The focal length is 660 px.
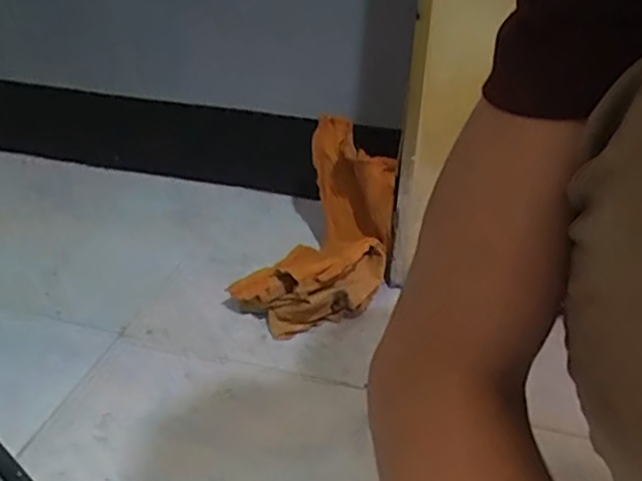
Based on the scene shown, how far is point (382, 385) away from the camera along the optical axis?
0.32 m

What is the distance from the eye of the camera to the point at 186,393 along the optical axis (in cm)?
68.6

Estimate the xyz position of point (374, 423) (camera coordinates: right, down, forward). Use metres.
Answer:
(0.025, 0.086, 0.310)

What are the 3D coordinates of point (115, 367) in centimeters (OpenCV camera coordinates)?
(-22.0, 13.6, 70.4)

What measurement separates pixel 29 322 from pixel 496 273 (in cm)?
64.5

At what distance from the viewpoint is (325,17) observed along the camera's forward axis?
2.949ft

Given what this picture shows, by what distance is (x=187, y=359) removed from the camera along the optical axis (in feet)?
2.37

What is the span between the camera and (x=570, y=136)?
0.724 ft

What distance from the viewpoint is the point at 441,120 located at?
69.4cm

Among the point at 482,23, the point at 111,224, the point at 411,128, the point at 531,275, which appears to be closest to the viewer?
the point at 531,275

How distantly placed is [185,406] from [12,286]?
1.043 ft

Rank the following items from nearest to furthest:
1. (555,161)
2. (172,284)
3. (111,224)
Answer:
(555,161), (172,284), (111,224)

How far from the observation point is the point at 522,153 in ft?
0.80

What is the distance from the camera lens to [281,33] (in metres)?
0.83

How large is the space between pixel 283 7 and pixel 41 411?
52.2 cm

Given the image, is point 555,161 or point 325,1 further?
point 325,1

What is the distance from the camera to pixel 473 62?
0.66 metres

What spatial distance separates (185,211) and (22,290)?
0.794ft

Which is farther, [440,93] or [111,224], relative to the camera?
[111,224]

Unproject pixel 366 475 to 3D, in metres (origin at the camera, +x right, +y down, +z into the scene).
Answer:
(0.040, 0.209, 0.586)

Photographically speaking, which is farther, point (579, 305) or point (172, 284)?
point (172, 284)

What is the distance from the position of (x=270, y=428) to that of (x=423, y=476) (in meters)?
0.40

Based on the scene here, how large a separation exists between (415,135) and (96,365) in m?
0.42
